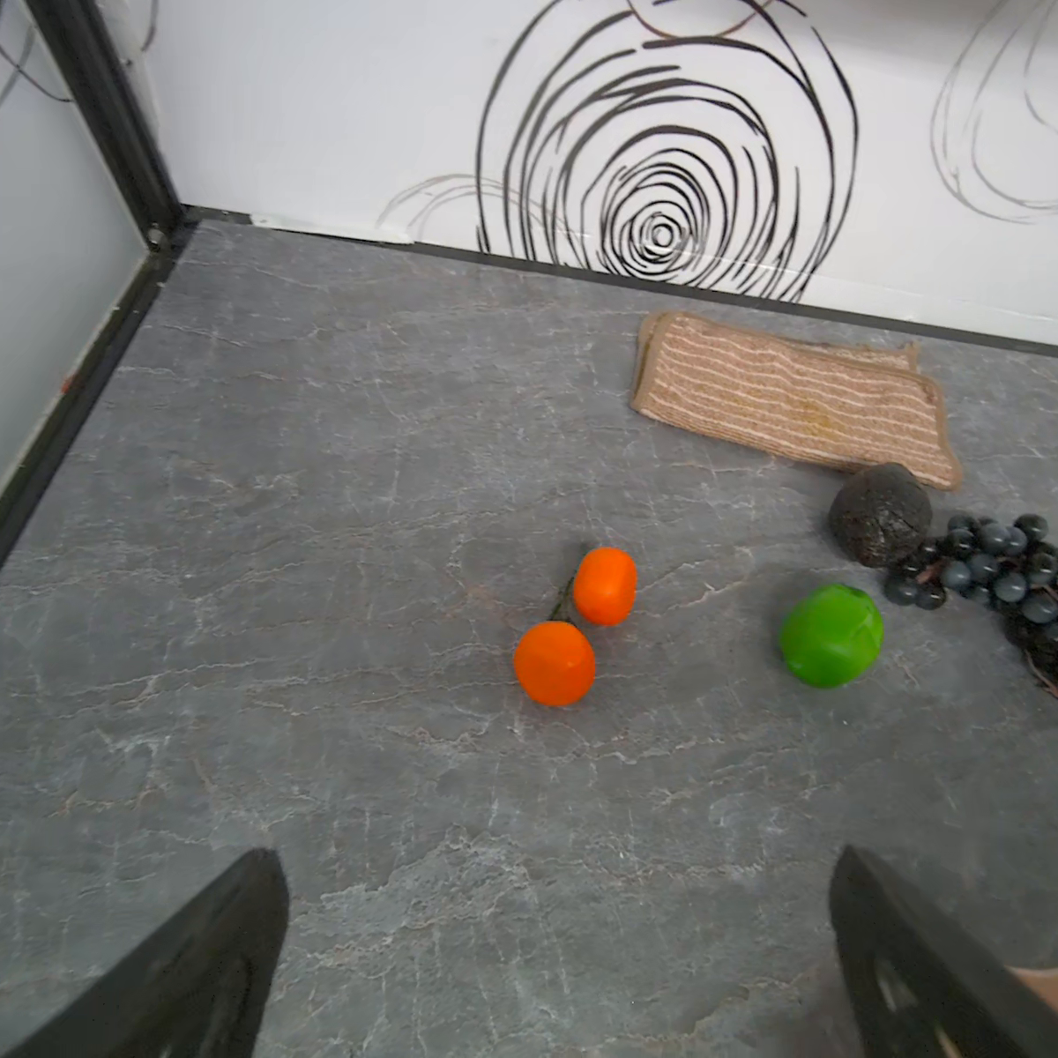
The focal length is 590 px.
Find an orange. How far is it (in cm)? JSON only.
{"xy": [552, 655], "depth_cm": 30.8}
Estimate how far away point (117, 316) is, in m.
0.464
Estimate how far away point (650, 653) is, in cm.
35.6
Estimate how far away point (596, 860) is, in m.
0.298
